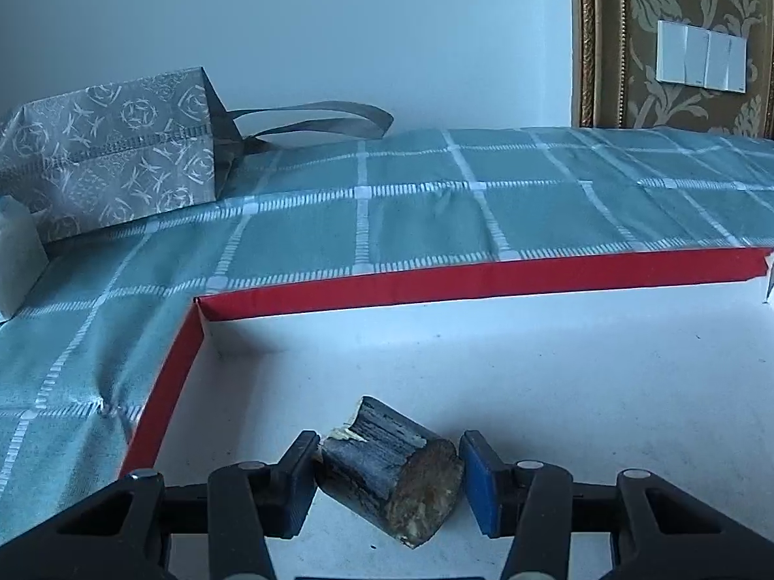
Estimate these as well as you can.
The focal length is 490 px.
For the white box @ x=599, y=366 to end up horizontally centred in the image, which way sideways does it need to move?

left

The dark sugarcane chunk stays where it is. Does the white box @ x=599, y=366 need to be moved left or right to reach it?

left

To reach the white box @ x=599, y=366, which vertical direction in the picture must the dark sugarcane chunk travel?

up

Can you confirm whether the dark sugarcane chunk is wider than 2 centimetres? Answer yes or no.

yes

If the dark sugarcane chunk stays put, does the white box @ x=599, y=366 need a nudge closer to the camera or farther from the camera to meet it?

closer

